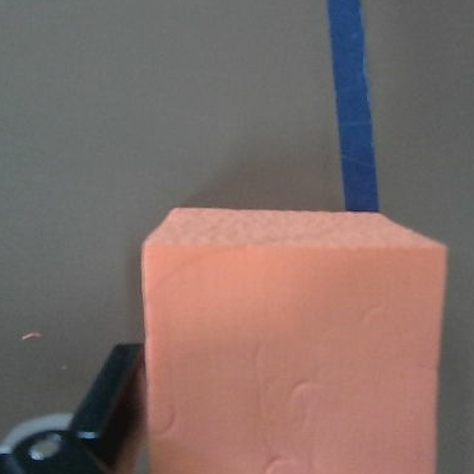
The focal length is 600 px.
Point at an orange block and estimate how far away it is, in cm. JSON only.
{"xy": [292, 323], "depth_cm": 11.5}
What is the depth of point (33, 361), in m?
0.174
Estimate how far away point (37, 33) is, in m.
0.163
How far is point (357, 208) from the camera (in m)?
0.176
